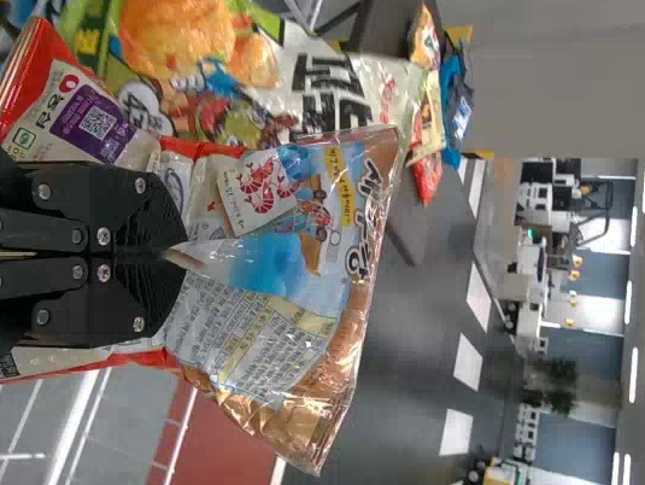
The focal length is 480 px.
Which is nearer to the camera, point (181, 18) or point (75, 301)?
point (75, 301)

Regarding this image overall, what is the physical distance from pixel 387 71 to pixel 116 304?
9.65 inches

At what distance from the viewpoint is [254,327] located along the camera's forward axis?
152 mm

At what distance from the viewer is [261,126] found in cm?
29.5

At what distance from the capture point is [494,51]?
176.3 centimetres

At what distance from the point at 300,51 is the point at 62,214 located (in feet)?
0.803

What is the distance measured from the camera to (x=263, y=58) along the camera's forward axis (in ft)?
1.017

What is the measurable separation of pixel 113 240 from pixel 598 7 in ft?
6.054

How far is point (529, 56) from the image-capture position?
1722mm

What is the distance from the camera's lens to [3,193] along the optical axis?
102 millimetres

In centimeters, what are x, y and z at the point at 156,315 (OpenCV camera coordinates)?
(-4.9, 2.2, 14.3)

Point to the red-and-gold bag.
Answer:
(281,328)

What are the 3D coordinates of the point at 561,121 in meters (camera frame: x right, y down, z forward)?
(1.014, -0.517, 1.972)

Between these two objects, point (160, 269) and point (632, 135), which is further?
point (632, 135)

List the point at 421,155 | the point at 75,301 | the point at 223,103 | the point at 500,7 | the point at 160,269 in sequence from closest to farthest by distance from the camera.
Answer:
1. the point at 75,301
2. the point at 160,269
3. the point at 223,103
4. the point at 421,155
5. the point at 500,7

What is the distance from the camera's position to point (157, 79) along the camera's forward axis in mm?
283

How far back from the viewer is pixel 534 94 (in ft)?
6.176

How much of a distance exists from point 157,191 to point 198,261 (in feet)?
0.080
